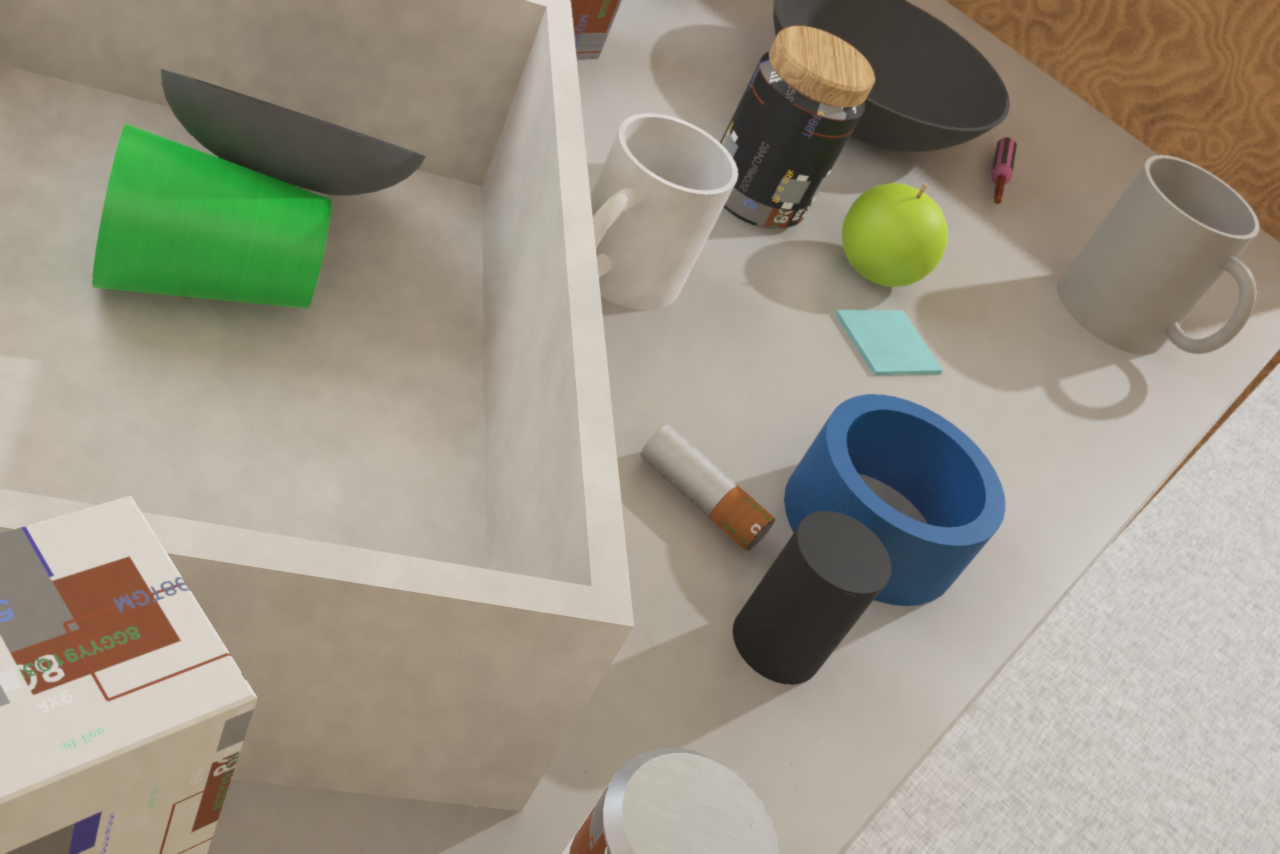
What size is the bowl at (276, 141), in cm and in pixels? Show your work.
Actual span ≈ 10.5 cm
Endpoints: (170, 106), (397, 182)
Span in the image = √((397 − 170)² + (182 − 106)²) = 239 px
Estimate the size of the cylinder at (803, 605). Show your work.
Actual span ≈ 8.0 cm
Endpoints: (755, 670), (864, 525)
Span in the image = √((864 − 755)² + (670 − 525)²) = 181 px
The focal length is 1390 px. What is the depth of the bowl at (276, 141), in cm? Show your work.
Distance from the camera = focal length × actual span ÷ span in the image = 1390 × 10.5 ÷ 239 = 61.1 cm
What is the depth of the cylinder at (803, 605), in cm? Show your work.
Distance from the camera = focal length × actual span ÷ span in the image = 1390 × 8.0 ÷ 181 = 61.4 cm
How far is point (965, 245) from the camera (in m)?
0.950
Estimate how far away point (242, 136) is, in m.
0.605
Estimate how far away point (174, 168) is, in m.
0.593
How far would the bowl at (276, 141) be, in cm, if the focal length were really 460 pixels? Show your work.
Distance from the camera = focal length × actual span ÷ span in the image = 460 × 10.5 ÷ 239 = 20.2 cm
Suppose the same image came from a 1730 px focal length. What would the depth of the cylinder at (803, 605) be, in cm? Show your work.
Distance from the camera = focal length × actual span ÷ span in the image = 1730 × 8.0 ÷ 181 = 76.5 cm
